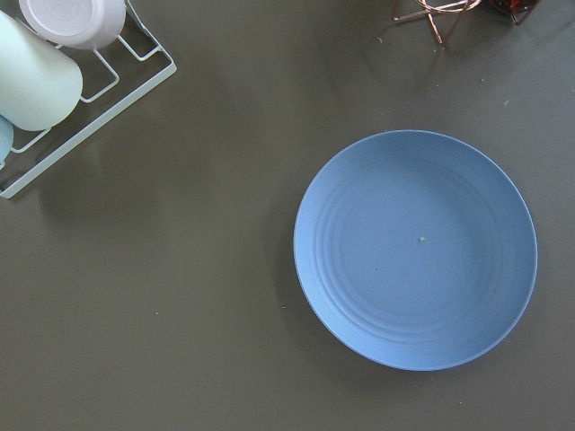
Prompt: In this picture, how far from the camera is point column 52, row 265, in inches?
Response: It's roughly 16.5 in from the lens.

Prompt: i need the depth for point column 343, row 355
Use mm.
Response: Somewhere near 397 mm.

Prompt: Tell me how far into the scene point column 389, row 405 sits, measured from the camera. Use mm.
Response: 387 mm from the camera.

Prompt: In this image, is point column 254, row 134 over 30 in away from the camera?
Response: no

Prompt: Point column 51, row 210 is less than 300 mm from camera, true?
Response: no

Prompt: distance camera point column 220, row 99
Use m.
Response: Depth: 0.451 m.

